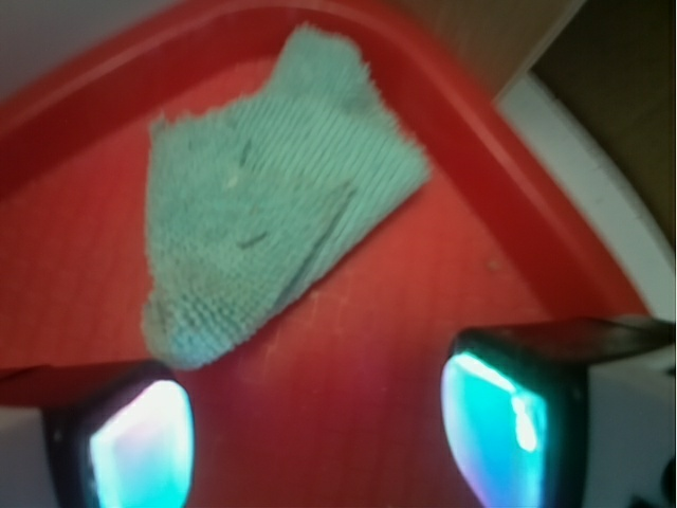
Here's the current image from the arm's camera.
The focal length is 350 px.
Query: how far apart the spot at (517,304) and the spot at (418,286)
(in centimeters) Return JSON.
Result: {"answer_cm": 3.0}
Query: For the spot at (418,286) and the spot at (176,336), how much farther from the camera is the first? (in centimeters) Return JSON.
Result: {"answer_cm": 2.1}
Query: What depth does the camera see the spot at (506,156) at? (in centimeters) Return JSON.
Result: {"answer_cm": 9.0}
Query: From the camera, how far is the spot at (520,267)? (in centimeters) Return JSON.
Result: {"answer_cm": 10.0}
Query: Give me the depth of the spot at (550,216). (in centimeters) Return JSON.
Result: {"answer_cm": 8.9}
